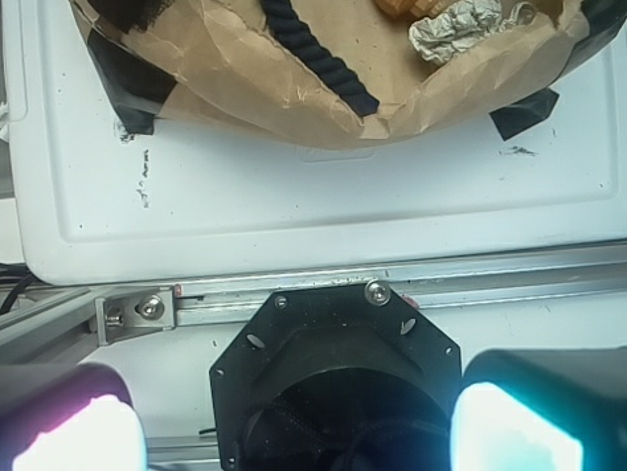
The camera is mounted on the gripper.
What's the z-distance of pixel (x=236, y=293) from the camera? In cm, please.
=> 27.2 cm
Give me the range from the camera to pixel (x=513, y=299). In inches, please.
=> 11.0 in
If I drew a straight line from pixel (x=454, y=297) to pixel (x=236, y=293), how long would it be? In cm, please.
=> 13.6 cm
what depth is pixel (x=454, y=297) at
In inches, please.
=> 10.9 in
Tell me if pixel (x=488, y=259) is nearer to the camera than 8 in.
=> nope
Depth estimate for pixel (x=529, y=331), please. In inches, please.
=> 11.0 in
